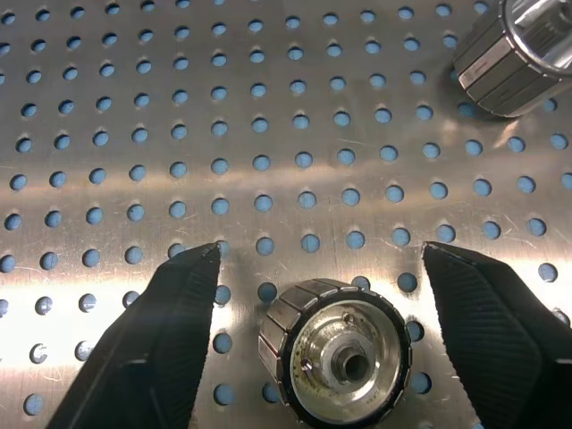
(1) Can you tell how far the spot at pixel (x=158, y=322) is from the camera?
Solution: It's about 6.7 cm away.
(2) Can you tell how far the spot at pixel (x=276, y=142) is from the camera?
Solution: It's about 13.9 cm away.
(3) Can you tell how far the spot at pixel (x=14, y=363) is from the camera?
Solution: It's about 11.5 cm away.
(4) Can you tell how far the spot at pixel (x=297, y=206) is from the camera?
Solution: It's about 13.1 cm away.
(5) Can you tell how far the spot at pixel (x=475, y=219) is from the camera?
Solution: It's about 12.8 cm away.
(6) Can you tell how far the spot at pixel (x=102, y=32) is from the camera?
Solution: It's about 15.8 cm away.
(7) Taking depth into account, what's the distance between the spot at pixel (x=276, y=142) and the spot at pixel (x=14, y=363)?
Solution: It's about 11.8 cm.
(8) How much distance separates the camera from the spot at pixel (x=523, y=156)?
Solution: Depth: 13.4 cm.
